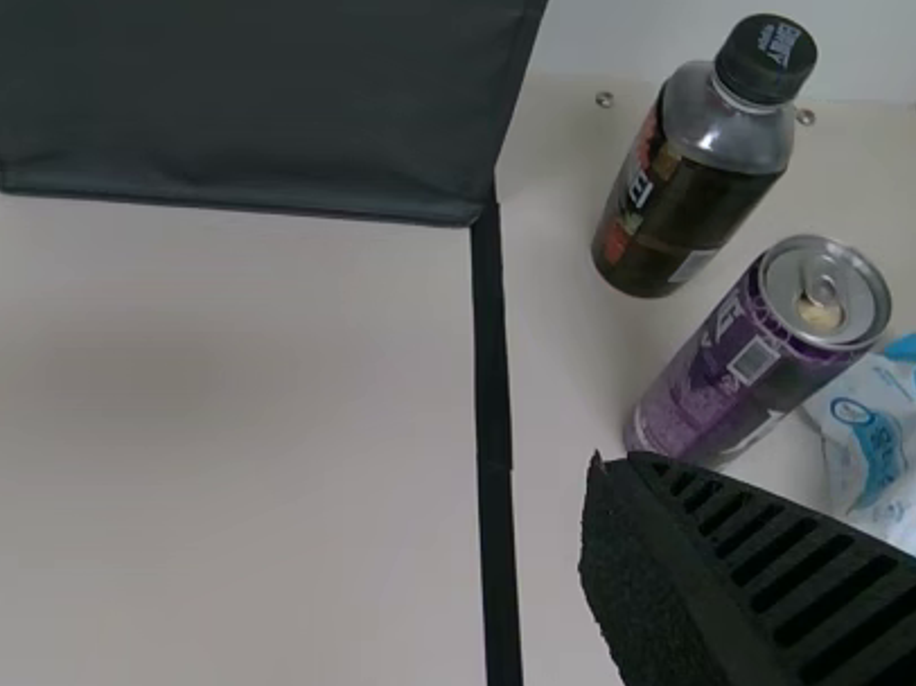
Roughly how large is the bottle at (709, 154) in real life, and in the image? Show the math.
Actual size ≈ 16.3 cm
Opposite edges: (635, 295), (782, 18)
Apparent size = √((782 − 635)² + (295 − 18)²) = 314 px
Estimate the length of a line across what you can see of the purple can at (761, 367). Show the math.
Actual size ≈ 5.2 cm
Opposite edges: (710, 316), (798, 404)
Apparent size = √((798 − 710)² + (404 − 316)²) = 124 px
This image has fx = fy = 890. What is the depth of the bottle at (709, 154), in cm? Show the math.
Depth = focal length × actual size ÷ apparent size = 890 × 16.3 ÷ 314 = 46.2 cm
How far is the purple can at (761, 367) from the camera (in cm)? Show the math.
Depth = focal length × actual size ÷ apparent size = 890 × 5.2 ÷ 124 = 37.3 cm
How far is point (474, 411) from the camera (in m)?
0.488
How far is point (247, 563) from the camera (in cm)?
44.3
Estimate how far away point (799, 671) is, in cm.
7.5
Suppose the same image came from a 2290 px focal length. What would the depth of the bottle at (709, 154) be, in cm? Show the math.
Depth = focal length × actual size ÷ apparent size = 2290 × 16.3 ÷ 314 = 118.9 cm
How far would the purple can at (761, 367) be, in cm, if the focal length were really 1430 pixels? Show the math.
Depth = focal length × actual size ÷ apparent size = 1430 × 5.2 ÷ 124 = 60.0 cm
